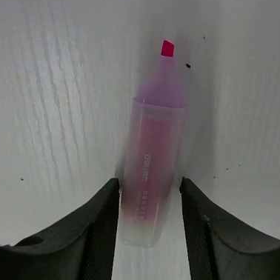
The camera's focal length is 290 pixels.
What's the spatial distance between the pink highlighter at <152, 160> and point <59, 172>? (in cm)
5.2 centimeters
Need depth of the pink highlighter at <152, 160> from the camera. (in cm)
13.2 centimeters
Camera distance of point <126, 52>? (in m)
0.126 meters
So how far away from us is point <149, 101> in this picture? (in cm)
12.2 centimeters
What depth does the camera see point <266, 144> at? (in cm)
13.9 centimeters
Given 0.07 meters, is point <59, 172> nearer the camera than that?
nope
